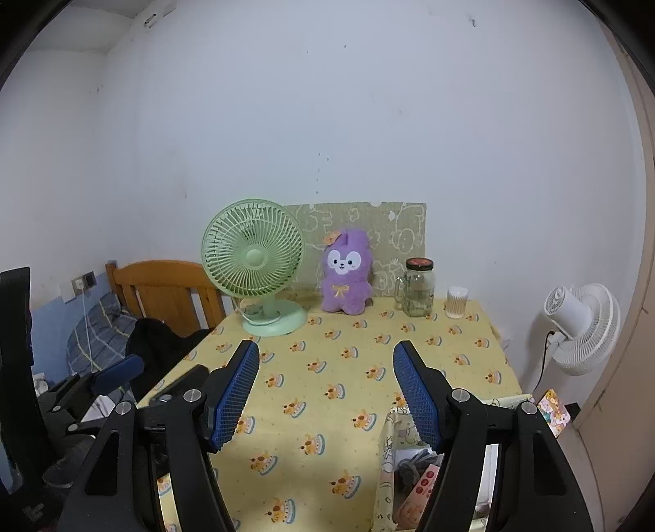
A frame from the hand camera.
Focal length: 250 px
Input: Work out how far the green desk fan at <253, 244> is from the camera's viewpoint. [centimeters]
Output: Around 47.2 centimeters.
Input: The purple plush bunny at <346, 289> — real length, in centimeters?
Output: Around 22.6 centimeters.
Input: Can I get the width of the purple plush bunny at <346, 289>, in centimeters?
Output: Around 11.9 centimeters.
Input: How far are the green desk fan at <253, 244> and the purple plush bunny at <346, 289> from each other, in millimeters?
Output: Around 274 millimeters.
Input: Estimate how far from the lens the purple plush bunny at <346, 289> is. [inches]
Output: Around 25.3 inches.
